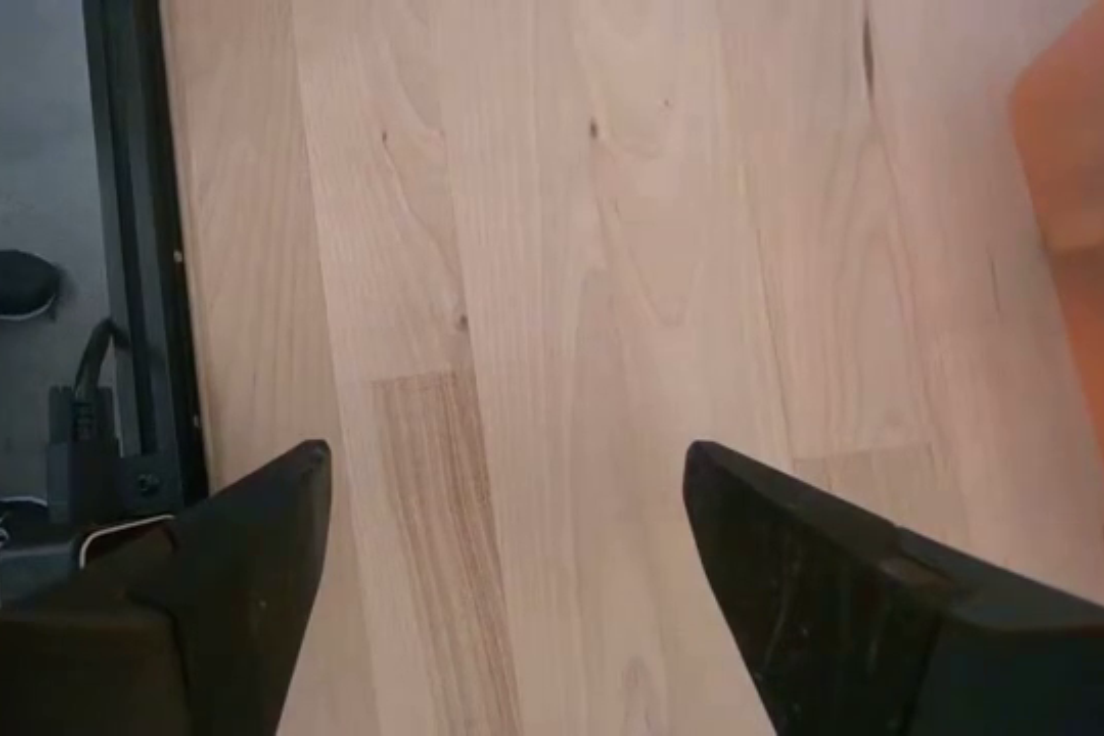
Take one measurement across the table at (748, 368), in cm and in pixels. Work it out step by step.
Physical size ≈ 26.5 cm
Endpoints: (201, 368), (1072, 368)
Apparent size = 1072 − 201 = 871 px
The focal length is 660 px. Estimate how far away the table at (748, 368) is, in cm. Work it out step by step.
Distance from the camera = focal length × physical size ÷ apparent size = 660 × 26.5 ÷ 871 = 20.1 cm
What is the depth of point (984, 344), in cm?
19.4
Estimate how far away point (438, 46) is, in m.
0.21
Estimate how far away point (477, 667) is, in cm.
20.3
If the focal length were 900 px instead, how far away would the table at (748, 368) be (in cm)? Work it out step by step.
Distance from the camera = focal length × physical size ÷ apparent size = 900 × 26.5 ÷ 871 = 27.4 cm
